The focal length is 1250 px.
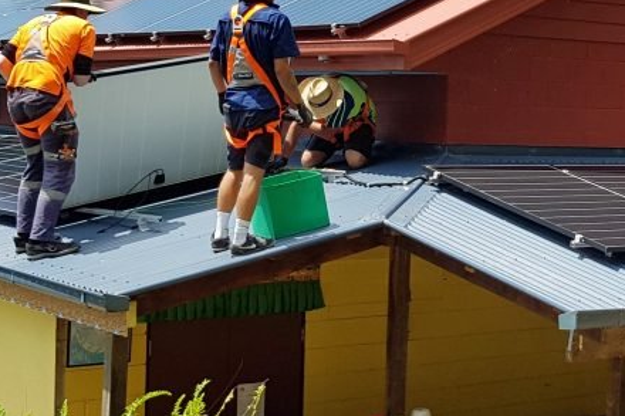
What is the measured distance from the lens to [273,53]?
27.2 ft

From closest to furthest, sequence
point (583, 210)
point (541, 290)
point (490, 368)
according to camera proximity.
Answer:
point (541, 290)
point (583, 210)
point (490, 368)

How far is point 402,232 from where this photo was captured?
829 cm

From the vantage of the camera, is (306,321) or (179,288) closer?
(179,288)

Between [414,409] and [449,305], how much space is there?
97cm

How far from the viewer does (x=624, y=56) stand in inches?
439

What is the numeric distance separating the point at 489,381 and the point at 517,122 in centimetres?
238

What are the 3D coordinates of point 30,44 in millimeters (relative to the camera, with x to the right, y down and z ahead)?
(-2011, -1173, 9184)

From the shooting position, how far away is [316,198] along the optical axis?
8.49 meters

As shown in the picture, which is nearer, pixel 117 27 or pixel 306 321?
pixel 306 321

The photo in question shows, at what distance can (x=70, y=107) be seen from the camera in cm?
916

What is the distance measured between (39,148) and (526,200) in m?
3.51

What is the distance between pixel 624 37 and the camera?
11.1m

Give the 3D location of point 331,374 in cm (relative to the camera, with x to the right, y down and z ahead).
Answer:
(16, 139, 1052)

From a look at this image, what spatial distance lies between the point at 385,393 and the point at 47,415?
2599mm

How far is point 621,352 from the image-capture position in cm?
737

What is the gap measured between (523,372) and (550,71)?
2.80 metres

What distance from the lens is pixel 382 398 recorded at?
1082 centimetres

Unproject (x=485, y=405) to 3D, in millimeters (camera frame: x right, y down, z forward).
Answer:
(1552, 1777, 11185)

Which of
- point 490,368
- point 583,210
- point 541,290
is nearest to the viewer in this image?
point 541,290

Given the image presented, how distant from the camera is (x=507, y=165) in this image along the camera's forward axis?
400 inches

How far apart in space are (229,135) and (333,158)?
2.41 metres
